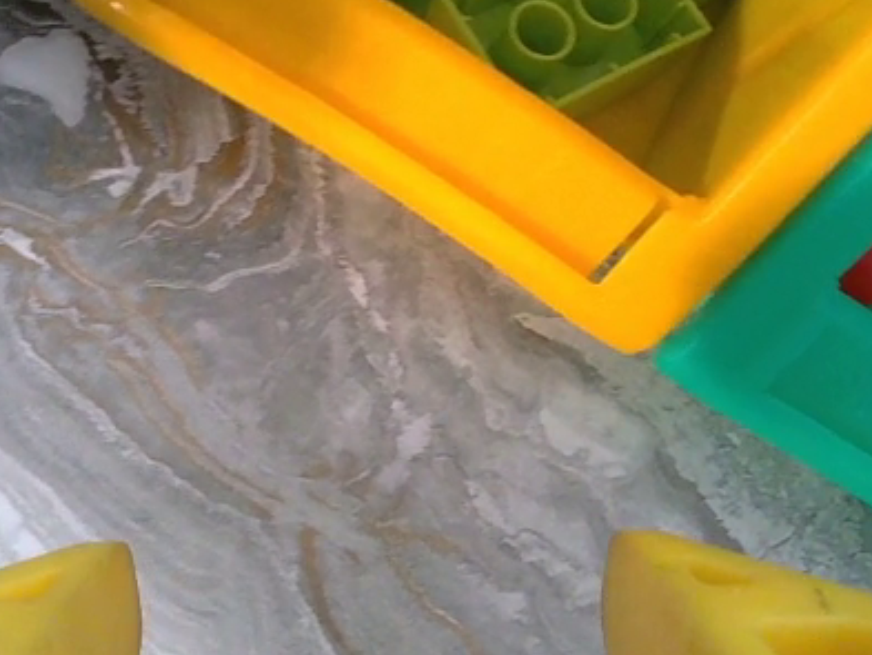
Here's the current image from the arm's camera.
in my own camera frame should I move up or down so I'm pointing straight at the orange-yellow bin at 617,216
Up.

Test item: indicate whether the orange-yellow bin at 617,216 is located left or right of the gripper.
Right.

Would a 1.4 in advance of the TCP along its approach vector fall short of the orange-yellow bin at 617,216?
Yes.

